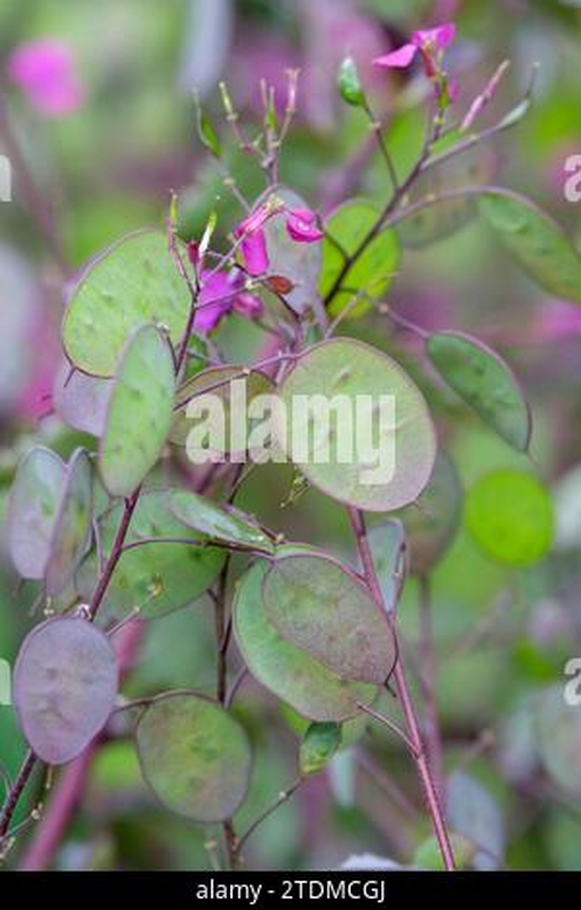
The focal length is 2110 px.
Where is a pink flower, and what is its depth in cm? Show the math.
Location: (256, 233)
Endpoints: (241, 248), (314, 213)
Size in the image = √((314 - 241)² + (248 - 213)²) = 81 px
Real size ≈ 1.9 cm
Depth = focal length × real size / size in the image = 2110 × 1.9 / 81 = 49.5 cm
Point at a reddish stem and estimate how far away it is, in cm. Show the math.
Location: (407, 701)
Endpoints: (353, 512), (450, 868)
Size in the image = √((450 - 353)² + (868 - 512)²) = 369 px
Real size ≈ 8.3 cm
Depth = focal length × real size / size in the image = 2110 × 8.3 / 369 = 47.5 cm
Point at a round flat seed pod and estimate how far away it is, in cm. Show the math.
Location: (357, 426)
Endpoints: (305, 353), (413, 500)
Size in the image = √((413 - 305)² + (500 - 353)²) = 182 px
Real size ≈ 4.0 cm
Depth = focal length × real size / size in the image = 2110 × 4.0 / 182 = 46.4 cm
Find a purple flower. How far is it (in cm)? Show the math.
Location: (423, 47)
Endpoints: (374, 64), (454, 31)
Size in the image = √((454 - 374)² + (64 - 31)²) = 87 px
Real size ≈ 2.1 cm
Depth = focal length × real size / size in the image = 2110 × 2.1 / 87 = 50.9 cm
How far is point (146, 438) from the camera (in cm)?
43.3
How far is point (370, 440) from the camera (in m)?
0.462
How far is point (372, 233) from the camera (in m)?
0.542
